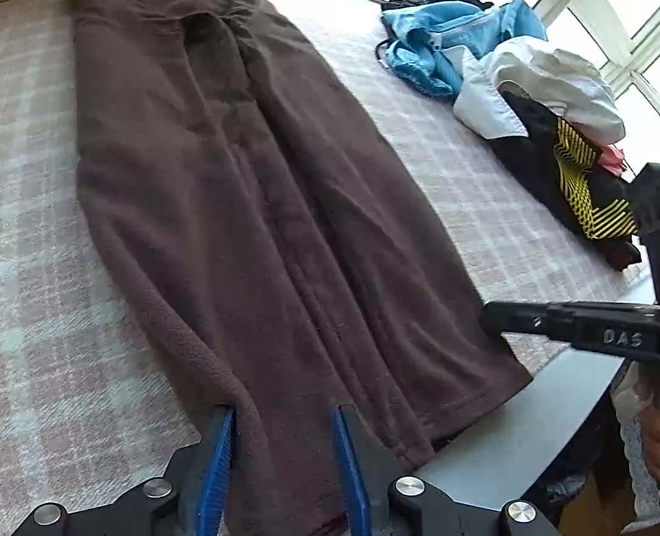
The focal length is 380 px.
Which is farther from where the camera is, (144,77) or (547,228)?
(547,228)

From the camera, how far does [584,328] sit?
176mm

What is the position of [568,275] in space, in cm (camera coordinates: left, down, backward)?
(-25.6, -0.1, -34.6)

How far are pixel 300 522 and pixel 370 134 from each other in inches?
9.39

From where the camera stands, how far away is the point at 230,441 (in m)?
0.10

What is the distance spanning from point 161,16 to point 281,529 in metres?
0.35

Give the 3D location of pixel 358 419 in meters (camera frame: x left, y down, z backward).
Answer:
(-0.008, 0.042, -0.099)

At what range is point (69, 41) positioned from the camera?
23.2 cm

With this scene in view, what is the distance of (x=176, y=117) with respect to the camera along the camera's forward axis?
0.19 m

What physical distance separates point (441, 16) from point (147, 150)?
1.557 feet

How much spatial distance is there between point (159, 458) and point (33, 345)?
0.08m

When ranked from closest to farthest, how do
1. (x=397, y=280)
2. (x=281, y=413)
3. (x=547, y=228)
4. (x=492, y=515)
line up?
(x=492, y=515)
(x=281, y=413)
(x=397, y=280)
(x=547, y=228)

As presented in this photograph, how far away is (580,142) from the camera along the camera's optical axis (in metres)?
0.38

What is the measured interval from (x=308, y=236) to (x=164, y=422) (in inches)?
4.25

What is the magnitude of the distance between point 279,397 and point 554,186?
16.58 inches

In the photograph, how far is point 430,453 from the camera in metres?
0.16

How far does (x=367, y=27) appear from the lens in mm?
472

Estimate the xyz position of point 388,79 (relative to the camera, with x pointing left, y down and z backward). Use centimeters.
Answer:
(-7.0, -21.2, -38.2)

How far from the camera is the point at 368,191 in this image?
0.713 ft

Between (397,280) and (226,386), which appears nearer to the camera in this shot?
(226,386)

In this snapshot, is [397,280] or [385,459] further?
[397,280]

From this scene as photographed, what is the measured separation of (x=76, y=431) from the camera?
11.6cm

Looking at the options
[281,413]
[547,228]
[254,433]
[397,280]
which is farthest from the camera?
[547,228]
